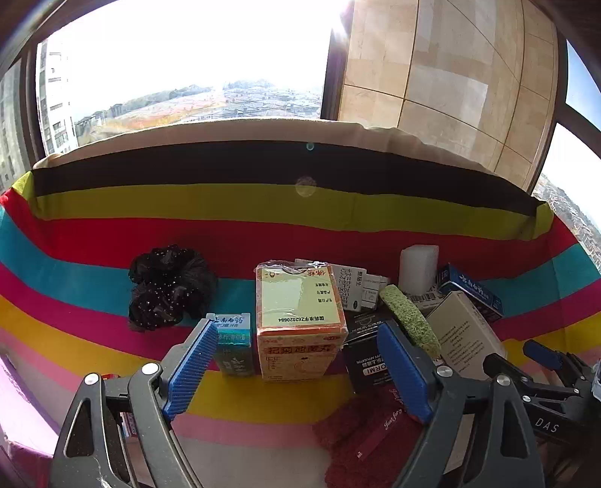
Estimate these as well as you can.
Quick one: depth of the spot at (314,72)? -> 45.6 centimetres
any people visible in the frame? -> No, none visible.
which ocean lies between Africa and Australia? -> The Indian Ocean lies between Africa and Australia.
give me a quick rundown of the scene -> A pile of small boxes and other items, including a crumpled black bag and a dark red cloth, sits on a colorful striped cloth by large windows. Black gripper fingers with blue ribbed pads reach in from the bottom. Outside there's a bright sky, a hazy landscape and part of a tall building.
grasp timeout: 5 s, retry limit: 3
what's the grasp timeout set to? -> 5 s
How far from the camera would you say the teal box located at (233,343) is? -> 12.9 centimetres
Need depth of the spot at (143,353) from the camera. -> 16.6 centimetres
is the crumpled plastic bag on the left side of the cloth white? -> No, it's black.
